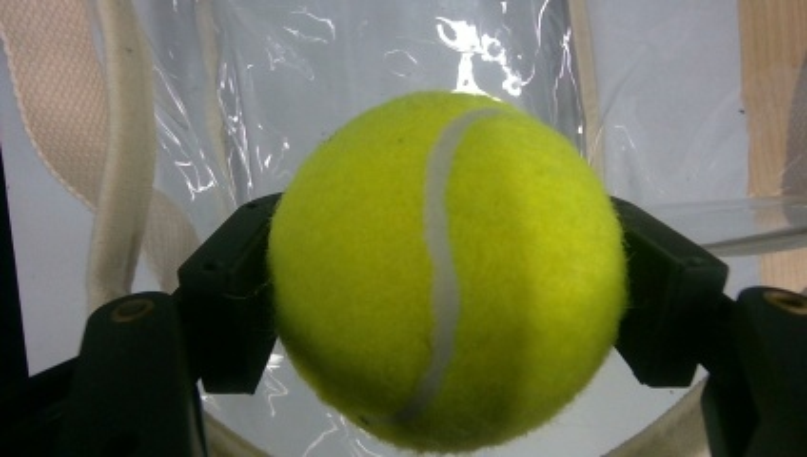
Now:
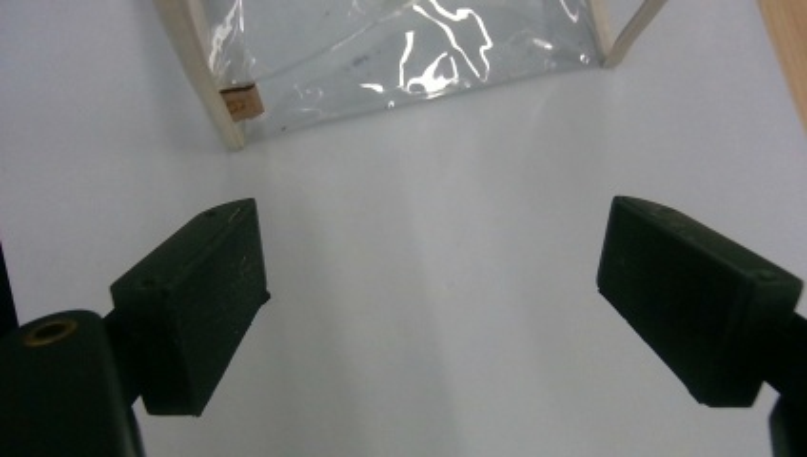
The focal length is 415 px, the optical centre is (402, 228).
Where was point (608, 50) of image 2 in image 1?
hidden
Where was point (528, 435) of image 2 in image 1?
out of view
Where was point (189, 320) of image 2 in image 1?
on the gripper
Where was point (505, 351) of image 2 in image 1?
out of view
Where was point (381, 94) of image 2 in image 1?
hidden
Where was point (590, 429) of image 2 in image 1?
out of view
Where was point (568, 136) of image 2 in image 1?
hidden
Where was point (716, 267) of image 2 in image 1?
on the gripper
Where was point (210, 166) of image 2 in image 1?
hidden
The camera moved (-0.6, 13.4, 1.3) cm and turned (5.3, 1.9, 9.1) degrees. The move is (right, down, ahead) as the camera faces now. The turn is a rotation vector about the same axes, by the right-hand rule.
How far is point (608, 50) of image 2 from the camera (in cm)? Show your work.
In image 1: hidden, so can't triangulate
Depth by eye ≈ 26.3 cm
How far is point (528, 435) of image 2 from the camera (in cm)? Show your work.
In image 1: out of view, so can't triangulate
Depth by eye ≈ 24.9 cm
